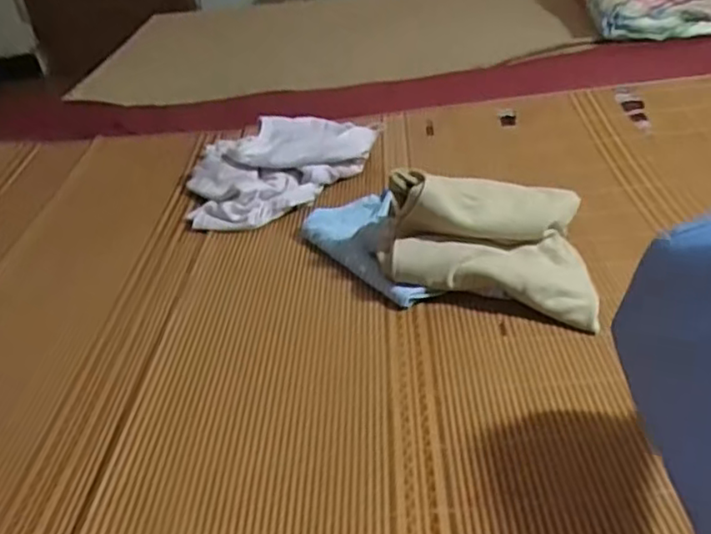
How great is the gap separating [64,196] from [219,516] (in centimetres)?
71.6

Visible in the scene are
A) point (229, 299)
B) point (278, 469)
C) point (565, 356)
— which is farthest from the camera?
point (229, 299)

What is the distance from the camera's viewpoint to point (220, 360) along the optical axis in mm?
709

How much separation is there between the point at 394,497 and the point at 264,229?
498 millimetres

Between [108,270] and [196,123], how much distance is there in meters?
0.419

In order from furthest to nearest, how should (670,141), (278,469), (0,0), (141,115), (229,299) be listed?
(0,0), (141,115), (670,141), (229,299), (278,469)

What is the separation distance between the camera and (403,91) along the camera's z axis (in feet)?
4.479

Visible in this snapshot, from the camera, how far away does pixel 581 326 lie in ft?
2.234

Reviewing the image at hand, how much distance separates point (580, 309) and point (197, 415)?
1.313ft

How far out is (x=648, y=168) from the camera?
995 mm

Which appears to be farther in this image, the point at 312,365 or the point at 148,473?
the point at 312,365

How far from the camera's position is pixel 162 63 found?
1.621 m

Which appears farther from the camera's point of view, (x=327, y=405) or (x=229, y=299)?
(x=229, y=299)

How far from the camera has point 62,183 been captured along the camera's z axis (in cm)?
110.8

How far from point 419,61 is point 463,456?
1.374m

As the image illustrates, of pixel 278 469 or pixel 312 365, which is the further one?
pixel 312 365

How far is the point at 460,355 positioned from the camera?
26.75 inches

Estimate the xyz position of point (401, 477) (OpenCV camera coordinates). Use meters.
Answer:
(0.038, 0.175, 0.552)

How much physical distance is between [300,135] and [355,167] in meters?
0.115

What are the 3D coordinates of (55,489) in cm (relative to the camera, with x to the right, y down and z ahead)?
(-25.7, 19.1, 58.3)

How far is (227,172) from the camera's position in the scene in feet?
3.294

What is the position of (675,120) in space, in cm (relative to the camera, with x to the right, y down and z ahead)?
(53.6, -24.5, 109.7)

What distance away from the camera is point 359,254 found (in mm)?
811
